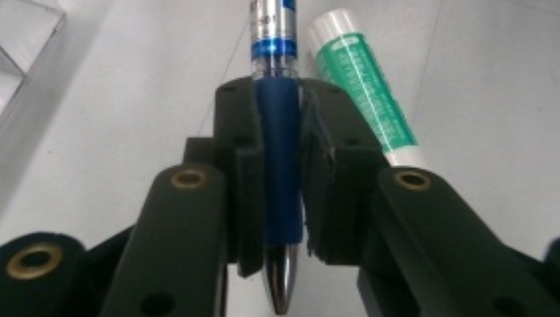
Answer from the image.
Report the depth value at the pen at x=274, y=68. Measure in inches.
About 4.2 inches
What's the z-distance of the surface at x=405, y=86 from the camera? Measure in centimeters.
About 21.2 centimeters
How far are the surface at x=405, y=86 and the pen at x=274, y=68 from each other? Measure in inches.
About 4.8 inches
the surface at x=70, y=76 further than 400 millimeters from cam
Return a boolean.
False
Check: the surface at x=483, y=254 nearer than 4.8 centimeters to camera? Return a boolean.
False
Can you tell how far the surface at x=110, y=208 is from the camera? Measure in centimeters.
About 18.0 centimeters
